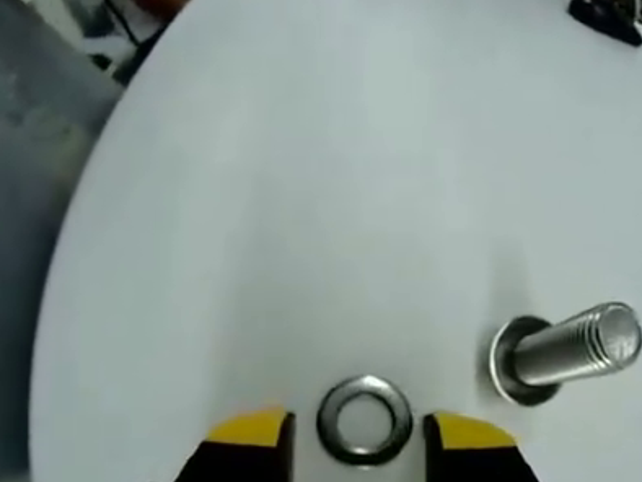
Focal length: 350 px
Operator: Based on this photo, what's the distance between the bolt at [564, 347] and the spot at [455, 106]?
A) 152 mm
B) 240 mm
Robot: A)
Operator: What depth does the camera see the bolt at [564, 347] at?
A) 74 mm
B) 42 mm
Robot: A)
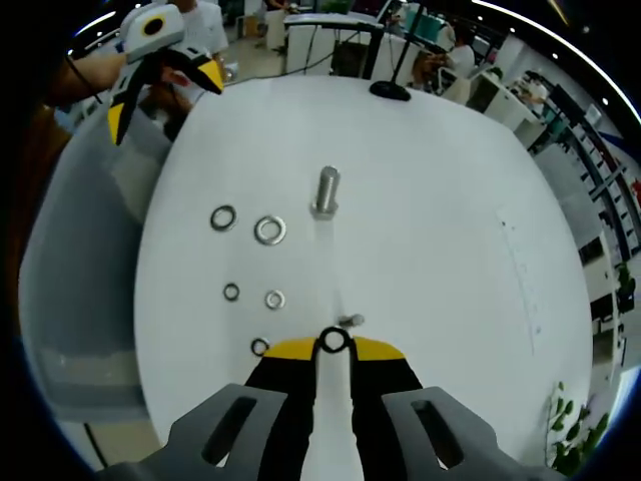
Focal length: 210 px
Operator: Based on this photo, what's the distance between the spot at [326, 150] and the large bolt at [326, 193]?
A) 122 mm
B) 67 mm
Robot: A)
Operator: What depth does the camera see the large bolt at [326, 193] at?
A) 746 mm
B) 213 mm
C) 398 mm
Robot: B)
